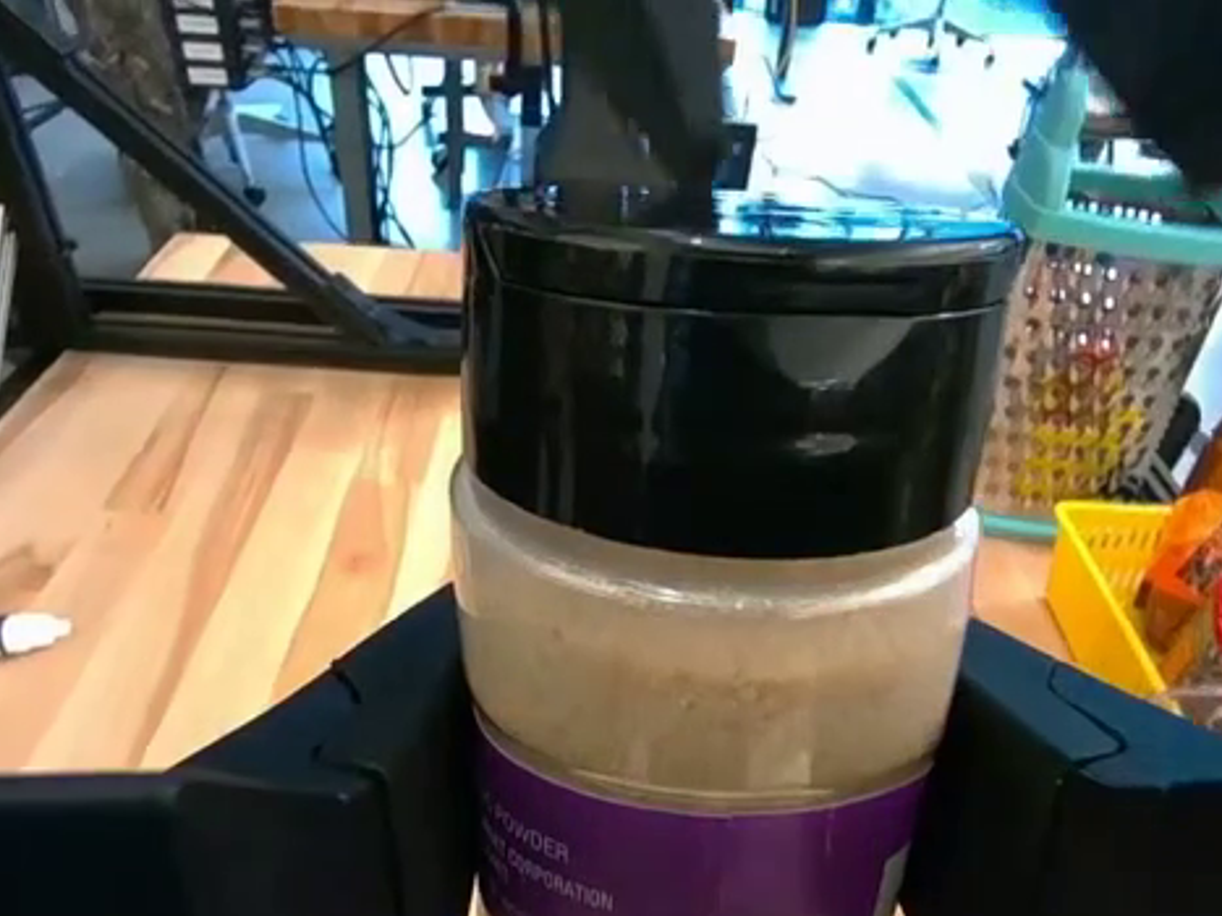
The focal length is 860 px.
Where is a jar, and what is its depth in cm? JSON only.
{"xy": [731, 362], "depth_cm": 5.7}
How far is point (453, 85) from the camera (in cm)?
254.2
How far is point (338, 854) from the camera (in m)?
0.053
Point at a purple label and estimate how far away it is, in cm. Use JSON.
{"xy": [611, 867], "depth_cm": 6.8}
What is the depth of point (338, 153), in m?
1.498
